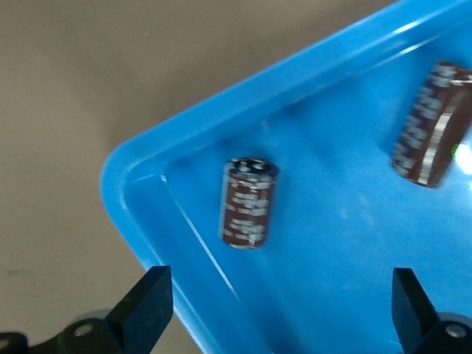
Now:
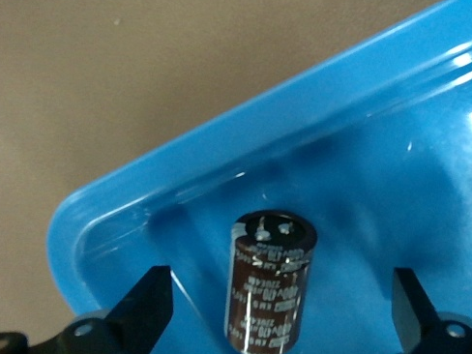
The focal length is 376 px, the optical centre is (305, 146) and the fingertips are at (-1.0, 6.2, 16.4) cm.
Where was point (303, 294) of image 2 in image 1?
[271, 207]
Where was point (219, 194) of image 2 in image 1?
[214, 148]
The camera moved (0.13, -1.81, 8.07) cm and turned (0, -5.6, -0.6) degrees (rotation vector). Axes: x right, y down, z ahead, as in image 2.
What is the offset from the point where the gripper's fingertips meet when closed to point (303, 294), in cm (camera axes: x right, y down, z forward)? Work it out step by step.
In image 1: (271, 207)
Lens distortion: small
Corrected for the turn = (271, 207) rotated by (0, 5.6, 0.6) degrees = (307, 207)
Shift in y = 207 − 294 = -87 px
Pixels from centre = 207 − 146 = 61 px
Depth = (focal length × move down − pixels from centre × move ahead) / shift = (376 × (-1.81) − 61 × 8.07) / (-87) = (-680.56 − 492.27) / (-87) = -1172.83 / (-87) = 13.5 cm
Right of the camera = (x − centre x) × depth / focal length = (303 − 305) × 13.5 / 376 = -0.1 cm
Down from the camera = (y − centre y) × depth / focal length = (294 − 146) × 13.5 / 376 = 5.3 cm
From the fingertips = (right, down, depth) − fingertips = (-0.1, 5.3, 13.5) − (-1.0, 6.2, 16.4) = (0.9, -0.9, -2.9) cm
Would closing now pinch that exact spot? maybe
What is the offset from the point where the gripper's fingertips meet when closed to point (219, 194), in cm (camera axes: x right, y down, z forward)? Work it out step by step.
In image 1: (214, 148)
Lens distortion: small
Corrected for the turn = (214, 148) rotated by (0, 5.6, 0.6) degrees = (252, 147)
Shift in y = 147 − 194 = -47 px
Pixels from centre = 147 − 146 = 1 px
Depth = (focal length × move down − pixels from centre × move ahead) / shift = (376 × (-1.81) − 1 × 8.07) / (-47) = (-680.56 − 8.07) / (-47) = -688.63 / (-47) = 14.7 cm
Right of the camera = (x − centre x) × depth / focal length = (219 − 305) × 14.7 / 376 = -3.4 cm
Down from the camera = (y − centre y) × depth / focal length = (194 − 146) × 14.7 / 376 = 1.9 cm
From the fingertips = (right, down, depth) − fingertips = (-3.4, 1.9, 14.7) − (-1.0, 6.2, 16.4) = (-2.4, -4.3, -1.7) cm
Would closing now pinch that exact spot? no
